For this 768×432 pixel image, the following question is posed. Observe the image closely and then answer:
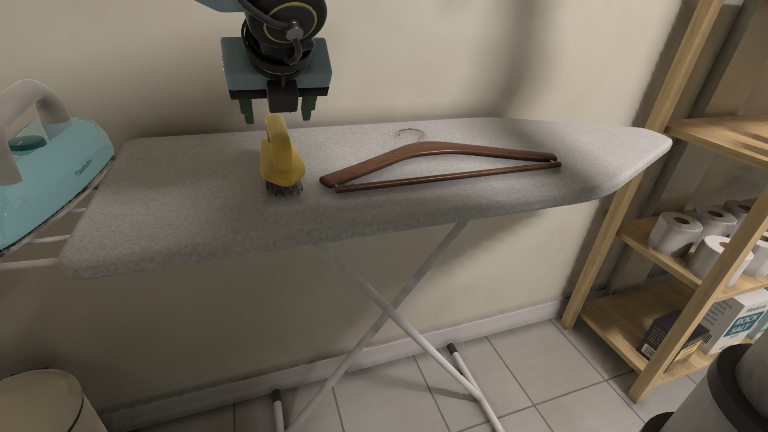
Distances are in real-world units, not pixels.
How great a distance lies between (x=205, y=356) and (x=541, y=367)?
3.661 feet

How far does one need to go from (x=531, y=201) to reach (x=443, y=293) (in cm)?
73.5

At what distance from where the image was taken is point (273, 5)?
29.2cm

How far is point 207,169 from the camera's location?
595 mm

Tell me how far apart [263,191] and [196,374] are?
81.1 centimetres

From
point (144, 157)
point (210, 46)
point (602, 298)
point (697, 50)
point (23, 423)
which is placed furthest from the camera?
point (602, 298)

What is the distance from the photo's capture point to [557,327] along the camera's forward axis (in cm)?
151.5

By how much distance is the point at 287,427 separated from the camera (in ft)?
3.691

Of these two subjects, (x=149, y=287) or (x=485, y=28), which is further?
(x=149, y=287)

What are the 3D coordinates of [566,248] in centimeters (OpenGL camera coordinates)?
(65.6, -11.7, -135.3)

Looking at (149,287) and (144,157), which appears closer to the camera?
(144,157)

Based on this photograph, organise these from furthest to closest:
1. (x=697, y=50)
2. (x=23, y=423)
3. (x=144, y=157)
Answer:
1. (x=697, y=50)
2. (x=23, y=423)
3. (x=144, y=157)

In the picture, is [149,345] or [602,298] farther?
[602,298]

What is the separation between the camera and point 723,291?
102.0cm

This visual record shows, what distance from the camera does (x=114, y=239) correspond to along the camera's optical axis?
43.3 centimetres

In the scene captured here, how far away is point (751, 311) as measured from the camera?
1.216m

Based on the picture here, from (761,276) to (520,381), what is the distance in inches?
30.00

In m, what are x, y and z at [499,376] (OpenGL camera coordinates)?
(0.402, -0.559, -1.310)

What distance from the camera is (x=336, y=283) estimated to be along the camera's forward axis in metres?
1.074

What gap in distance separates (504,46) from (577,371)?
1.138 metres

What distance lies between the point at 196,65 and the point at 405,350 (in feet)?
3.527

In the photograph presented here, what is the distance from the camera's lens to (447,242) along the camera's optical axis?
2.838ft

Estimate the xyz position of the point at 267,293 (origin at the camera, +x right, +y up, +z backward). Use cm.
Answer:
(-31.3, -20.8, -101.1)
